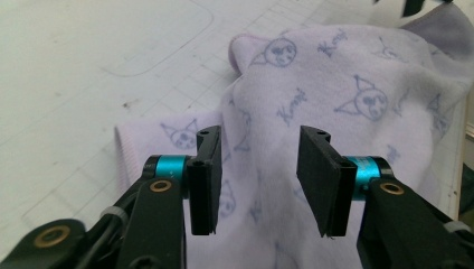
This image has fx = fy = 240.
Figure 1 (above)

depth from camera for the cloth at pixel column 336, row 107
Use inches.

6.6 inches

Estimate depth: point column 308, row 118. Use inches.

6.5 inches

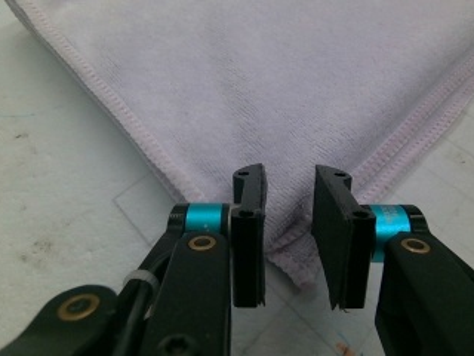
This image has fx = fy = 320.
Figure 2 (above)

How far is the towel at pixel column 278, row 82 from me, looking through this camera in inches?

5.7 inches

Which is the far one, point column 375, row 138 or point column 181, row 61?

point column 181, row 61

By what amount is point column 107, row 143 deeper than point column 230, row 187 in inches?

1.2 inches

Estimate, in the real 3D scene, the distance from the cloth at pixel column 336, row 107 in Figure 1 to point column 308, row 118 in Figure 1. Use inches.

0.9 inches

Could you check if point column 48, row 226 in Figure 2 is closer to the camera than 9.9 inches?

yes

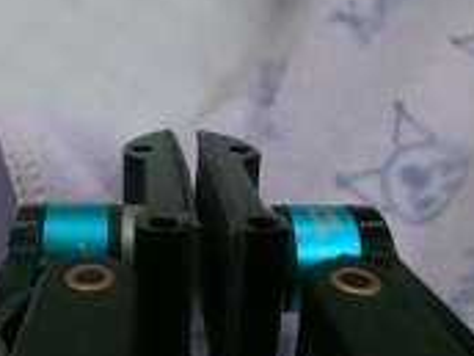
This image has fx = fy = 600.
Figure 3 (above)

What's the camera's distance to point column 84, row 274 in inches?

2.9 inches

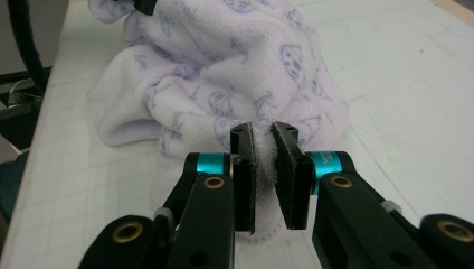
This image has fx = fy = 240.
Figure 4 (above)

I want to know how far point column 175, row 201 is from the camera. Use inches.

2.8 inches

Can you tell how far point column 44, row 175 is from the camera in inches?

7.6 inches

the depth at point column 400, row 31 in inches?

11.5 inches

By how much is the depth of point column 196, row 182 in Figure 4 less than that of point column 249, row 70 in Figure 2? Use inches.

3.1 inches

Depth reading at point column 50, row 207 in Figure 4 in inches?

7.0 inches

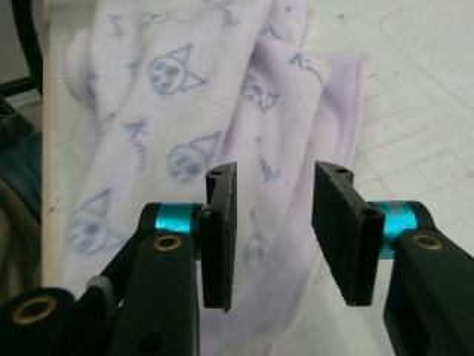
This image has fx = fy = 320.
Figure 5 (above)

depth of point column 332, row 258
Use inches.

3.7 inches

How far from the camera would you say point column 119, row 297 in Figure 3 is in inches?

2.7 inches

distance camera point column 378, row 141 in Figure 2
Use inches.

4.8 inches

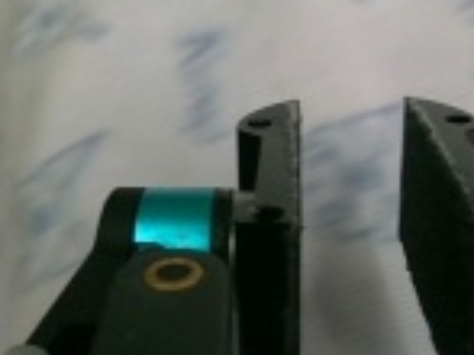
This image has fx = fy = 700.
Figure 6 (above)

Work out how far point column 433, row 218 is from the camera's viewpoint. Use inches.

3.7 inches

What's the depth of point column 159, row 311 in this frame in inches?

2.6 inches

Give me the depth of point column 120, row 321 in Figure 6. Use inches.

2.6 inches

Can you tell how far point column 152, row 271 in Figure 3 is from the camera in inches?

3.3 inches

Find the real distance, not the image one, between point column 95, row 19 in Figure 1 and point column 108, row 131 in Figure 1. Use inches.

6.0 inches

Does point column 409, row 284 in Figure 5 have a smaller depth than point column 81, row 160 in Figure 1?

yes

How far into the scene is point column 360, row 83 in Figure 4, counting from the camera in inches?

9.4 inches

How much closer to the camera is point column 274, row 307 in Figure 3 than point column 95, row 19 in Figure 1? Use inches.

6.8 inches

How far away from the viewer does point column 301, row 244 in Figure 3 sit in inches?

3.4 inches

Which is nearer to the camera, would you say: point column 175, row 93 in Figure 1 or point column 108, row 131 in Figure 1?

point column 108, row 131 in Figure 1

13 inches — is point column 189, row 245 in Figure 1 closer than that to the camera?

yes

